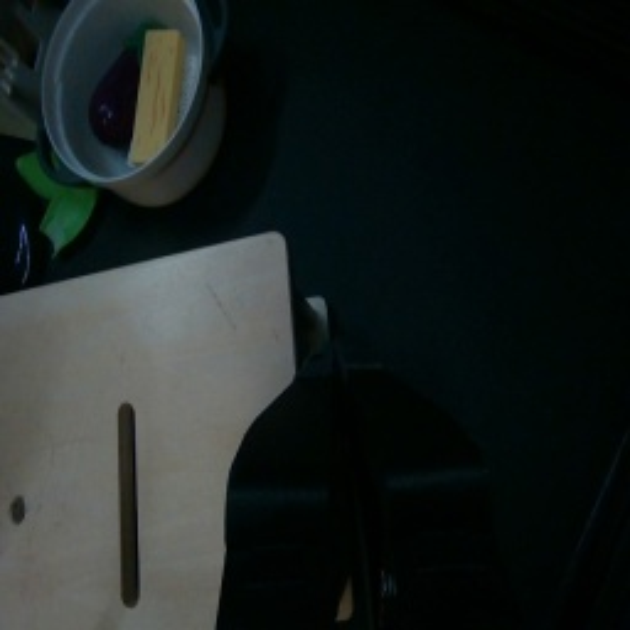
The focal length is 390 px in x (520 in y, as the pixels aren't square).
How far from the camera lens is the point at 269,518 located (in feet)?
0.232

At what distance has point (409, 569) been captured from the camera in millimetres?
69

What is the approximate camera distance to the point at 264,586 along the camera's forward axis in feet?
0.221

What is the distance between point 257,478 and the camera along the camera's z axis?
0.073 m

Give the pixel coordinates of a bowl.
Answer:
[124, 87]
